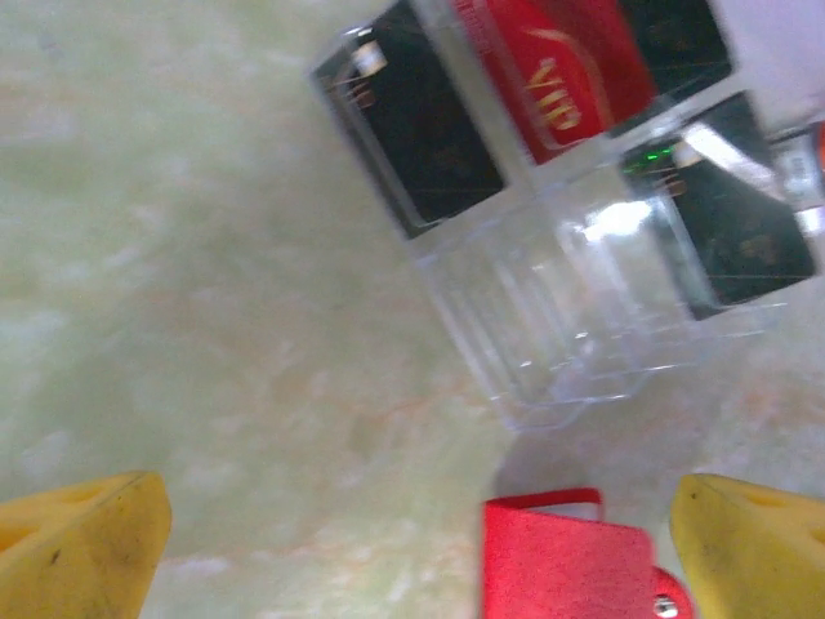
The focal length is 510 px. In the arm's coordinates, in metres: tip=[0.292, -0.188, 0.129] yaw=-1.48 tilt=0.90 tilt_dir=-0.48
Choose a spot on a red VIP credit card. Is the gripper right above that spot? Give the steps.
Red VIP credit card: pixel (562, 61)
Where the gripper would land: (247, 440)
Error right in the image ≈ 0.094 m
Error up in the image ≈ 0.152 m
Image right, in the arm's axes = (cos(yaw), sin(yaw)) = (cos(-1.48), sin(-1.48)) = (0.091, -0.996)
Image up, in the arm's axes = (-sin(yaw), cos(yaw)) = (0.996, 0.091)
Move = error right · image right + error up · image up = 0.094 · (0.091, -0.996) + 0.152 · (0.996, 0.091) = (0.160, -0.080) m
Target = tip + move = (0.292, -0.188) + (0.160, -0.080) = (0.452, -0.268) m
Distance to move = √(0.160² + (-0.080)²) = 0.179 m
Lined up (within 0.02 m)? 0.179 ≥ 0.02, so no
